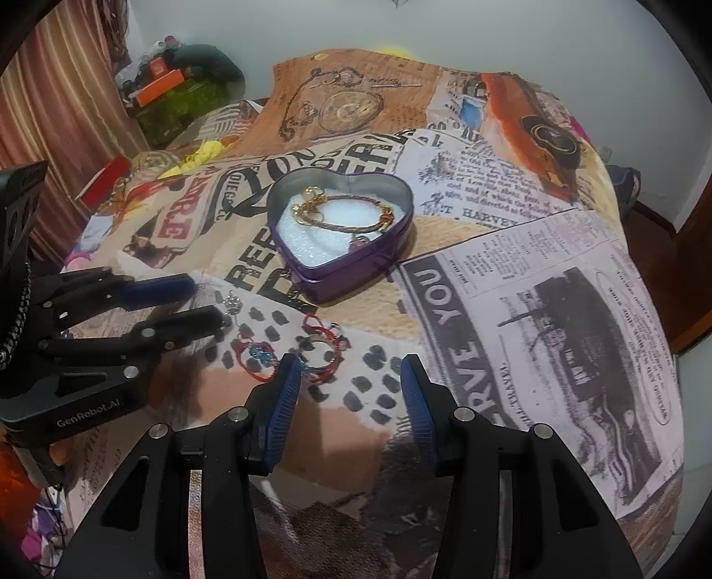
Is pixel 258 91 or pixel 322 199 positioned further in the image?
pixel 258 91

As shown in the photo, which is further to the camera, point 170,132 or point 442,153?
point 170,132

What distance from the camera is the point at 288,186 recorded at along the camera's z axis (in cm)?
19.1

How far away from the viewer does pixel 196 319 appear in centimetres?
13.2

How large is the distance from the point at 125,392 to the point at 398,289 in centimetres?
15.3

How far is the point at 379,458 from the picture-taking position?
4.21 inches

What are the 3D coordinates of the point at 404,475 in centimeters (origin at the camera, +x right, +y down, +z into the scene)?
(2.5, 7.8, 9.8)

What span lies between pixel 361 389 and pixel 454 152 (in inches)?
9.37

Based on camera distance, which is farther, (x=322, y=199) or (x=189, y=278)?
(x=322, y=199)

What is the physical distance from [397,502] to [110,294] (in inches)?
7.30

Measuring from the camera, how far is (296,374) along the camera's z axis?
4.29 inches

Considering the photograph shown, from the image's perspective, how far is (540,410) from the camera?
0.109 m

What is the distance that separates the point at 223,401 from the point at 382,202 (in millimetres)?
160

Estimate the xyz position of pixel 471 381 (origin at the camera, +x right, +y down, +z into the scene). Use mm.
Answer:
(64, 45, 126)

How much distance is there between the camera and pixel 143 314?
0.170 meters

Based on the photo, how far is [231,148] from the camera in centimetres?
49.3

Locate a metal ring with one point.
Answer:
(317, 351)

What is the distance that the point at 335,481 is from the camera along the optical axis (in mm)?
99
